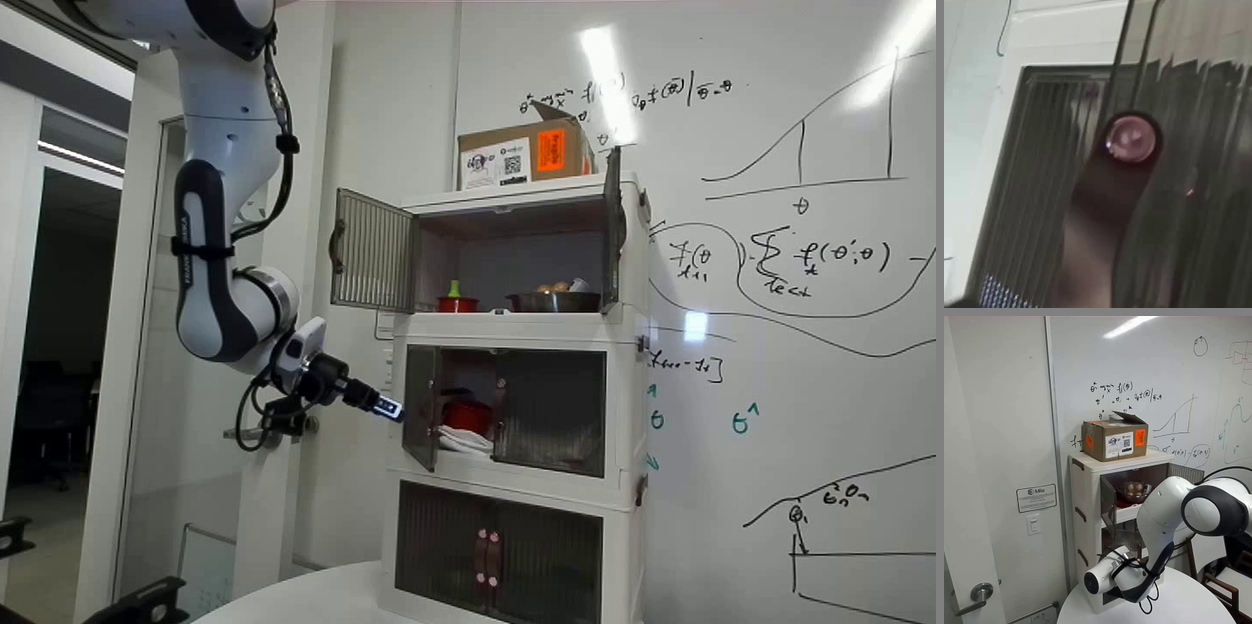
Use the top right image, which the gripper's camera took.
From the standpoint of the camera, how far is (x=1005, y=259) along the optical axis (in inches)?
17.62

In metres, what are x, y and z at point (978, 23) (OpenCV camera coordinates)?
(-0.240, -0.265, 1.233)

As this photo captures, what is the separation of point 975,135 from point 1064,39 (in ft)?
2.46

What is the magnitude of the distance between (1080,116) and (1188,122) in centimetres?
9.9

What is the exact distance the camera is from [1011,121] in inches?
18.90

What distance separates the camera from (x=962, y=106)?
122.8 centimetres

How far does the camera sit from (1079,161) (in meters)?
0.41

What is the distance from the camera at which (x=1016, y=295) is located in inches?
16.93

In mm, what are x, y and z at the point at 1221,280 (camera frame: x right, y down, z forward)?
(56, 60, 313)

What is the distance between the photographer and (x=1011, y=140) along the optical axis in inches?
18.77

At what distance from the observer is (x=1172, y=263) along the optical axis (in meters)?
0.33

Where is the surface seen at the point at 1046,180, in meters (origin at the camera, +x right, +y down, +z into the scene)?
(-0.036, 0.019, 0.435)

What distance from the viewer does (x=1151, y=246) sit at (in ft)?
1.10

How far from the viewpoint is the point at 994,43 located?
1171mm

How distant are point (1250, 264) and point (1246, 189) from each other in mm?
35
